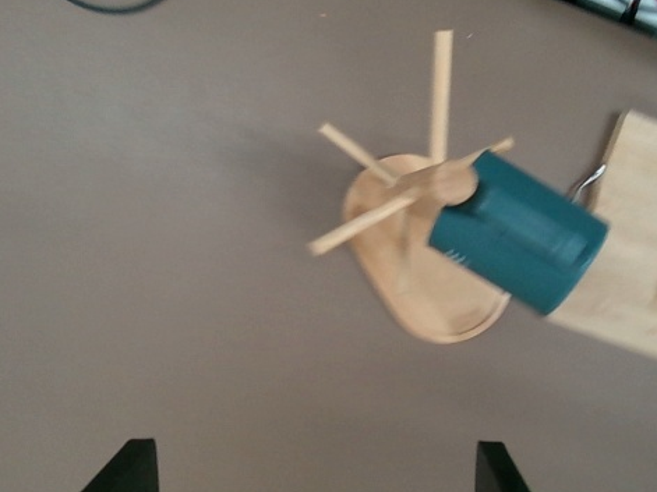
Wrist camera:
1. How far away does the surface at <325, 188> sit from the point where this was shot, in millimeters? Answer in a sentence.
In camera coordinates, the surface at <325, 188> has a depth of 584 millimeters.
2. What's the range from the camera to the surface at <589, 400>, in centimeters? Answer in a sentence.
The surface at <589, 400> has a depth from the camera of 61 centimeters.
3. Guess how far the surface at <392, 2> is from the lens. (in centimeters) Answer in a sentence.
The surface at <392, 2> appears at a camera distance of 57 centimeters.
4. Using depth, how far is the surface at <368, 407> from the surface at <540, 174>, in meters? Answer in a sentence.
The distance of the surface at <368, 407> from the surface at <540, 174> is about 0.32 meters.
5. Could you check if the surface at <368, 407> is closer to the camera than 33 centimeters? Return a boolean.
False
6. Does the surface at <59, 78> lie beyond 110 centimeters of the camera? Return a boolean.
False
